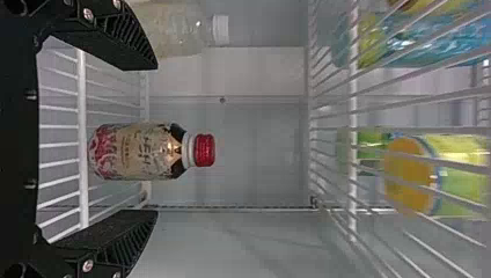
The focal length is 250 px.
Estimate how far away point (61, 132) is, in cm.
38.6
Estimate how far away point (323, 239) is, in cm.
29.9
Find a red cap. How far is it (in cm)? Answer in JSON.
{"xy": [205, 140], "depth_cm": 27.6}
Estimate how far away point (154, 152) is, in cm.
25.9
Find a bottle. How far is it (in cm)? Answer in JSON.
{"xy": [138, 152], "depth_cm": 25.9}
